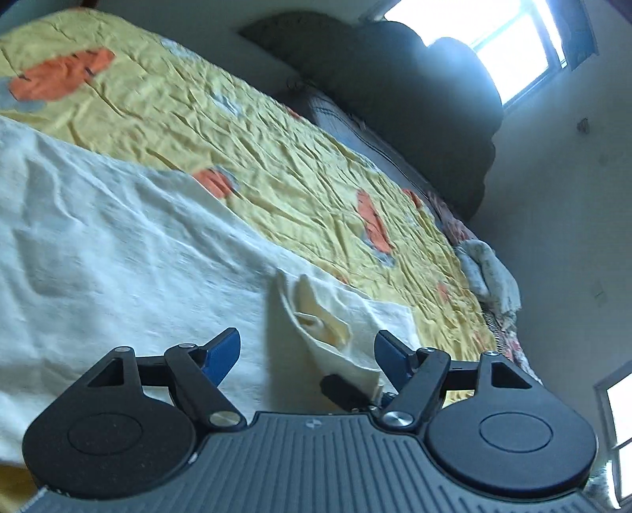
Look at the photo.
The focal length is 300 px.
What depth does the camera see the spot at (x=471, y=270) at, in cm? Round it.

106 cm.

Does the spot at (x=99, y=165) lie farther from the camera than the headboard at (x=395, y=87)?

No.

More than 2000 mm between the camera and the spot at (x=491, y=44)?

No.

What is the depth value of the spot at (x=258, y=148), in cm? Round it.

42 cm.

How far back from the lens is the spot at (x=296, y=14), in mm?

921 mm.

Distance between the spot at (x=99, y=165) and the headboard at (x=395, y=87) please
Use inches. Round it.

58 in.

